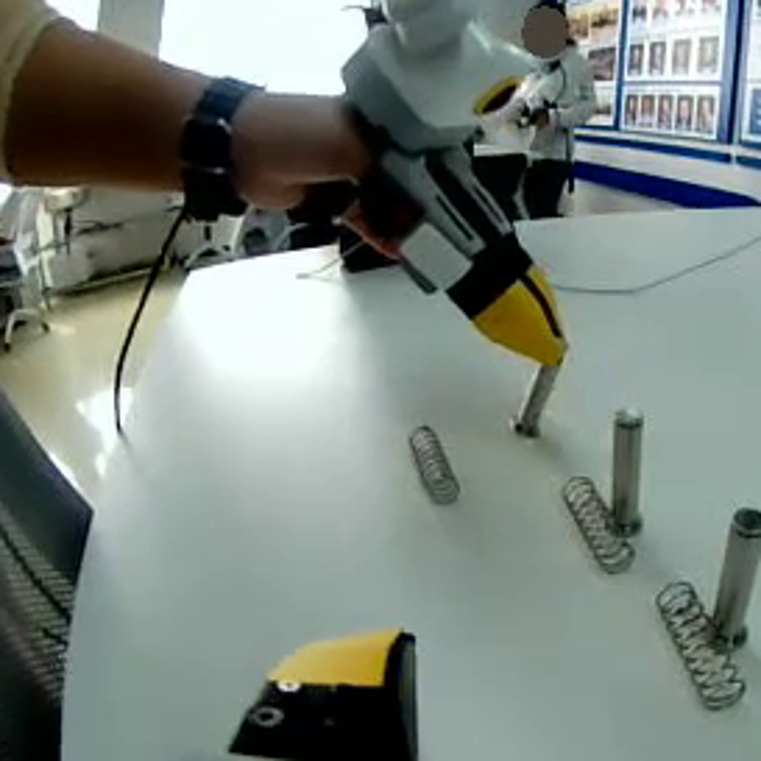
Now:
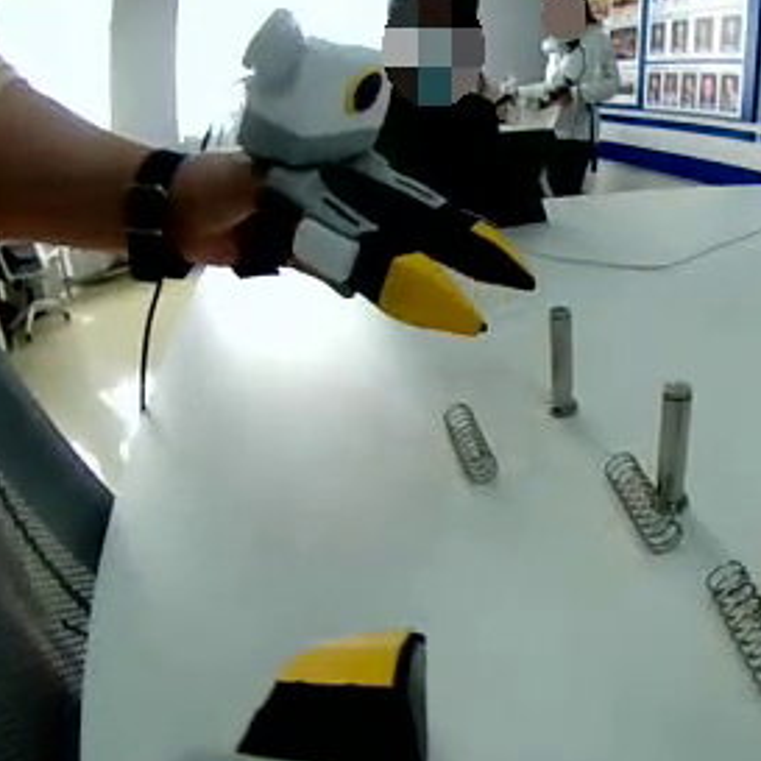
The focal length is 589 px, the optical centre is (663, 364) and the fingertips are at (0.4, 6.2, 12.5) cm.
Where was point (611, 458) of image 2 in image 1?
[568, 482]
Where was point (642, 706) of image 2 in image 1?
[593, 719]
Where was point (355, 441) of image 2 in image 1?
[324, 459]
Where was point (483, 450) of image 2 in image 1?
[446, 472]
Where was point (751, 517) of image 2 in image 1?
[701, 537]
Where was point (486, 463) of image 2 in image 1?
[449, 485]
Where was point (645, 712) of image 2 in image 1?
[596, 724]
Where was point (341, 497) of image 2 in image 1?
[310, 514]
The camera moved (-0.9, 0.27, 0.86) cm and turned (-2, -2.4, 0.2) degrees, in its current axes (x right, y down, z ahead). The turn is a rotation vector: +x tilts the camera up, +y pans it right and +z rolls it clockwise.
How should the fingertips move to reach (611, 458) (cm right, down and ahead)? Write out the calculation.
In image 1: (568, 482)
Lens distortion: too large to triangulate
Depth by eye ≈ 26.3 cm
Right of the camera = (x - centre x) · depth / focal length = (611 - 663) · 26.3 / 589 = -2.3 cm
Down from the camera = (y - centre y) · depth / focal length = (458 - 364) · 26.3 / 589 = 4.2 cm
From the fingertips = (right, down, depth) - fingertips = (-2.3, 4.2, 26.3) - (0.4, 6.2, 12.5) = (-2.7, -2.0, 13.8) cm
If I closed now, would that point be between the fingertips? no
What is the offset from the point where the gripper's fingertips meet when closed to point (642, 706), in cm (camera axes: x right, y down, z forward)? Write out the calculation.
In image 1: (593, 719)
Lens distortion: too large to triangulate
Depth by eye ≈ 15.9 cm
Right of the camera ≈ -0.6 cm
Down from the camera ≈ 10.5 cm
From the fingertips = (right, down, depth) - fingertips = (-0.6, 10.5, 15.9) - (0.4, 6.2, 12.5) = (-1.0, 4.3, 3.4) cm
If I closed now, would that point be between the fingertips? no
